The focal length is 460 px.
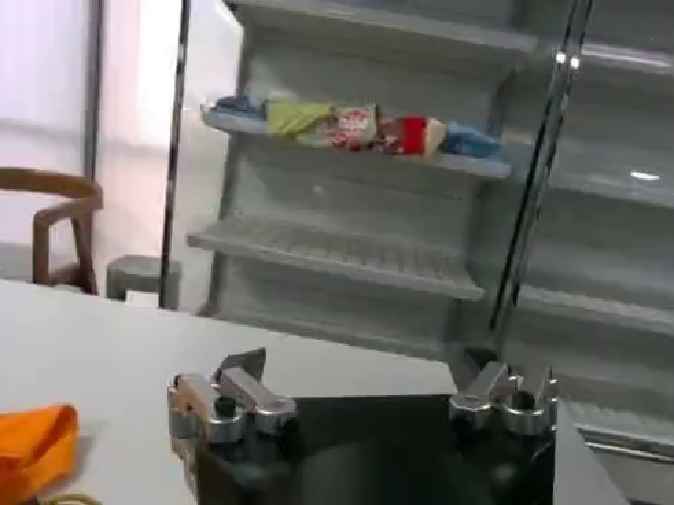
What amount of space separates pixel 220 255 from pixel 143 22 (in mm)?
999

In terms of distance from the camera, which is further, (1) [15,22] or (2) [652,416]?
(1) [15,22]

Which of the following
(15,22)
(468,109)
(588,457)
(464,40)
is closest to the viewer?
(588,457)

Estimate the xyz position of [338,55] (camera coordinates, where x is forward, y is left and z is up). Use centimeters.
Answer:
(158.5, -0.5, 68.1)

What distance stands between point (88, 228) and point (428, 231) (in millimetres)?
1264

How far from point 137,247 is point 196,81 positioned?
103.3 centimetres

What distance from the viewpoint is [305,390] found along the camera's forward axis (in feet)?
1.729

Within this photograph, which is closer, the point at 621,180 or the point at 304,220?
the point at 621,180

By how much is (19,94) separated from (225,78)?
112.7 centimetres

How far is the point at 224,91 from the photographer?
149.8 centimetres

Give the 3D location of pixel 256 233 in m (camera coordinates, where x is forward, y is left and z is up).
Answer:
(1.499, 0.264, 0.060)

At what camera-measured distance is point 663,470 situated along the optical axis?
1.183 m

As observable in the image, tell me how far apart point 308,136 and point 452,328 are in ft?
2.952

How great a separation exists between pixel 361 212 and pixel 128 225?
1081 mm

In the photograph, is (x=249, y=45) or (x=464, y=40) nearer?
(x=464, y=40)

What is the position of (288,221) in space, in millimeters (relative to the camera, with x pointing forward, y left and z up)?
(1710, 179, 114)

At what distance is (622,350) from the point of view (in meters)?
1.405

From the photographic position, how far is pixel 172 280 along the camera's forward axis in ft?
4.438

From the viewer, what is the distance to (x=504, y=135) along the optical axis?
1393 mm

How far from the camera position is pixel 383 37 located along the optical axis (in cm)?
131.7

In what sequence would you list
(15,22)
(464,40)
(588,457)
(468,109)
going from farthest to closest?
(15,22) > (468,109) > (464,40) > (588,457)

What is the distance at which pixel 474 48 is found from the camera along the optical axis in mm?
1254

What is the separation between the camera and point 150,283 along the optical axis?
1.678 meters
